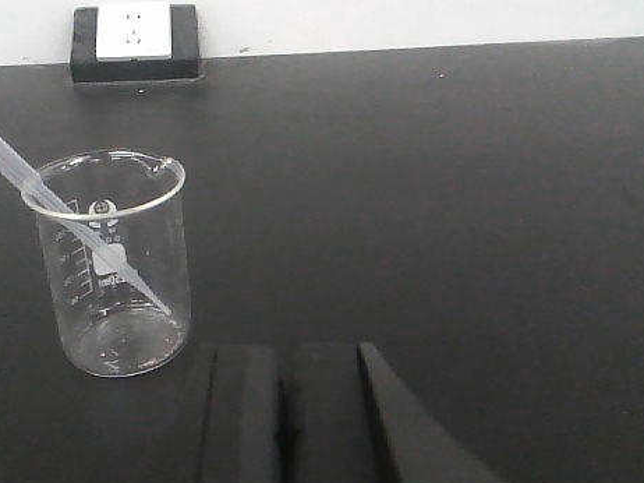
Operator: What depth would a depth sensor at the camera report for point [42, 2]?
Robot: approximately 807 millimeters
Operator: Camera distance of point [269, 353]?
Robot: approximately 110 millimeters
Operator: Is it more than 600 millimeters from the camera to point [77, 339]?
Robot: nope
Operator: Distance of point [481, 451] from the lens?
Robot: approximately 315 millimeters
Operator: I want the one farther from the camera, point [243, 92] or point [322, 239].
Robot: point [243, 92]
